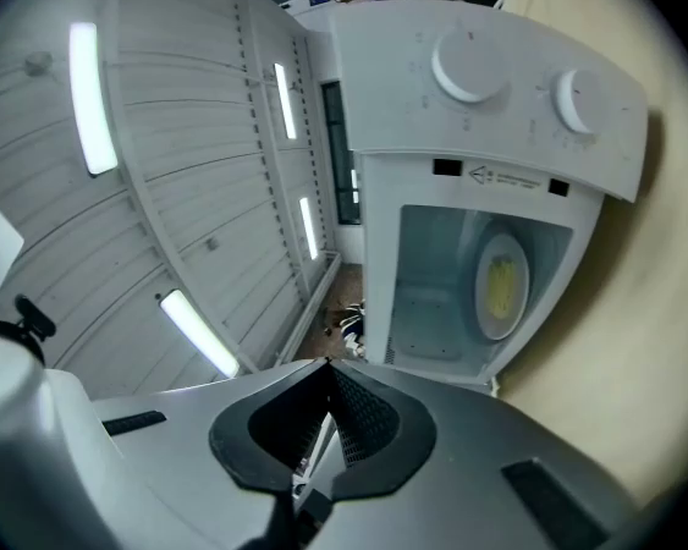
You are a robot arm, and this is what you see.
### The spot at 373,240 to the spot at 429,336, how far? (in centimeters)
Approximately 29.5 cm.

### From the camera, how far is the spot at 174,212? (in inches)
Approximately 52.5 in.

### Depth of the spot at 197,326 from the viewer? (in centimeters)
Approximately 134.2 cm.

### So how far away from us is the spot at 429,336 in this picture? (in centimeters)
Approximately 36.8 cm.

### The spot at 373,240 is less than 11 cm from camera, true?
No.

